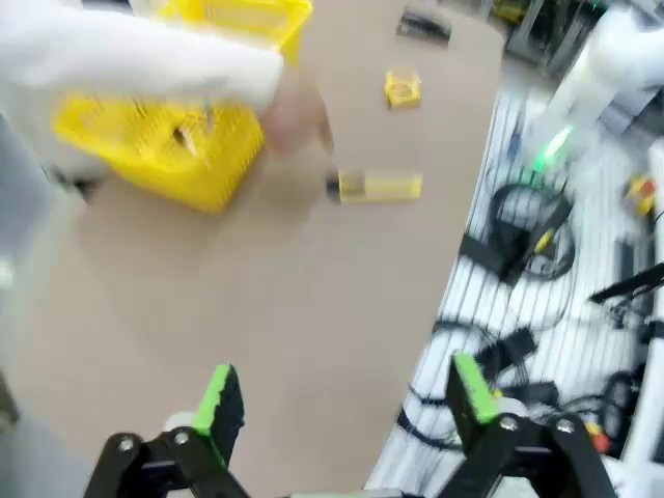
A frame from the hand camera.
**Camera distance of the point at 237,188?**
564mm.

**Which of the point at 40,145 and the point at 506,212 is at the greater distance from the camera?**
The point at 506,212.

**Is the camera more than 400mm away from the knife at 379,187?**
Yep.

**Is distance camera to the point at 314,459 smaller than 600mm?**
Yep.

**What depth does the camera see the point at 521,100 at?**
839mm.

